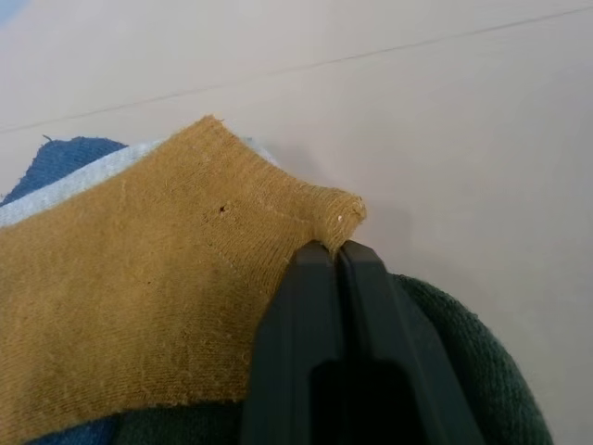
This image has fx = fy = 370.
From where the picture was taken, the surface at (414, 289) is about 3.6 inches away.
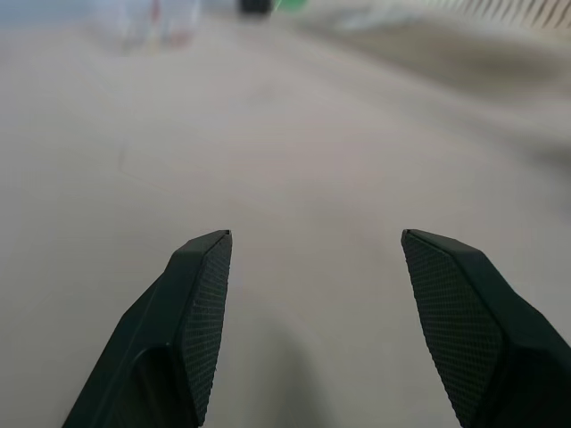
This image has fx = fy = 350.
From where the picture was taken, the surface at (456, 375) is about 2.8 inches away.
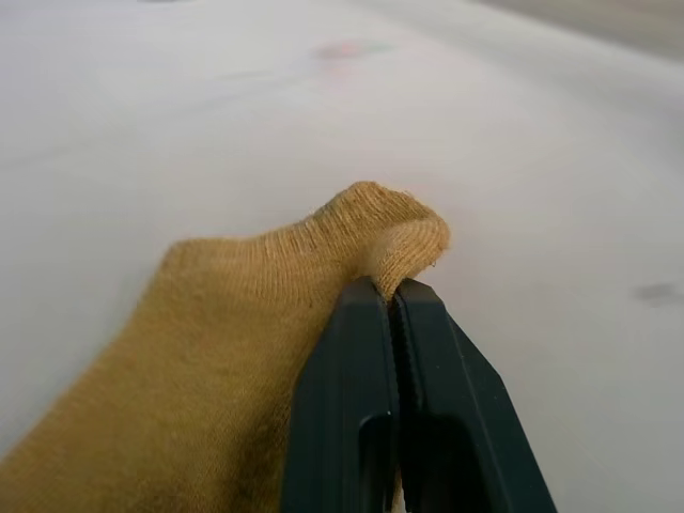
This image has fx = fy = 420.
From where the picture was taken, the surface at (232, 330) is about 4.0 inches away.
